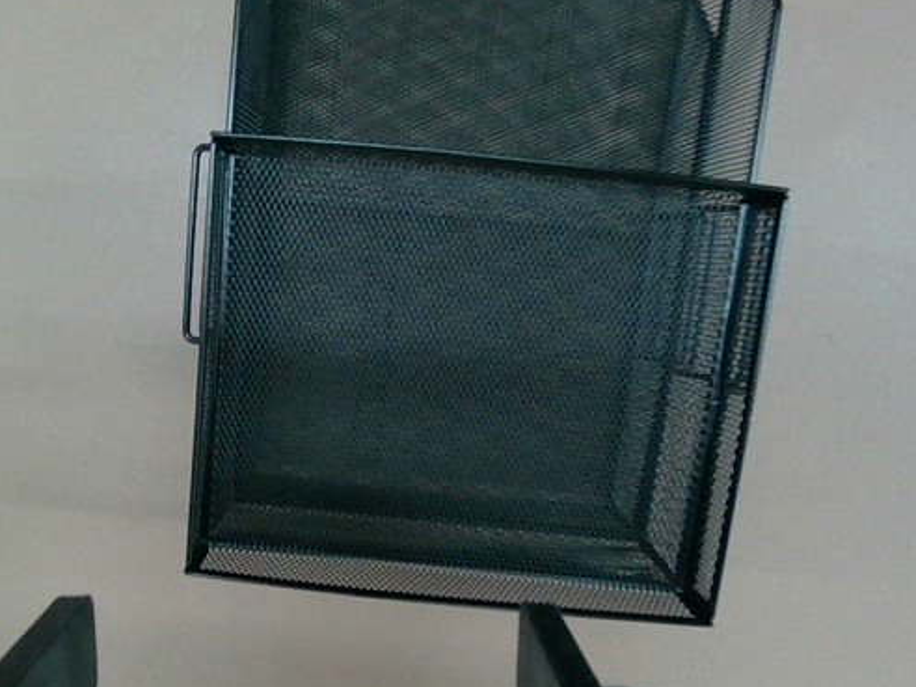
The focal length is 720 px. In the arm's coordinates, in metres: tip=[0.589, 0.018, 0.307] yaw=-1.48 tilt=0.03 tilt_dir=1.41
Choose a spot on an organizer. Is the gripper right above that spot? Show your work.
Organizer: pixel (494, 235)
Spot straight below the gripper: (352, 395)
Gap right in the picture: about 0.091 m
Gap up in the picture: about 0.101 m
Picture right, in the arm's axes = (cos(yaw), sin(yaw)) = (cos(-1.48), sin(-1.48)) = (0.091, -0.996)
Picture up, in the arm's axes = (-sin(yaw), cos(yaw)) = (0.996, 0.091)
Move = gap right * picture right + gap up * picture up = 0.091 * (0.091, -0.996) + 0.101 * (0.996, 0.091) = (0.109, -0.081) m
Target = tip + move = (0.589, 0.018) + (0.109, -0.081) = (0.698, -0.063) m
Length of the move = sqrt(0.109^2 + (-0.081)^2) = 0.136 m
Lined up (within 0.02 m)? 0.136 >= 0.02, so no
